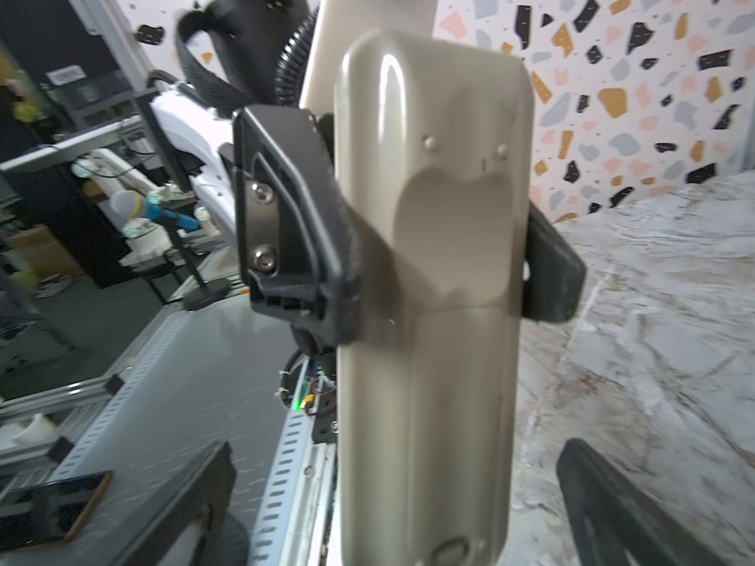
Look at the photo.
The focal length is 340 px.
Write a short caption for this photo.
Robot gripper holding a pale plastic object
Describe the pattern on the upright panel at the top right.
Multicoloured terrazzo-style chips on white
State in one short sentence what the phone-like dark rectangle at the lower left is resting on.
The dark rectangle is on a grey surface.
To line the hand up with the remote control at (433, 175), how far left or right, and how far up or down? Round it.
Right by 0 in, up by 3 in
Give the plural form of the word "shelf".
Shelves
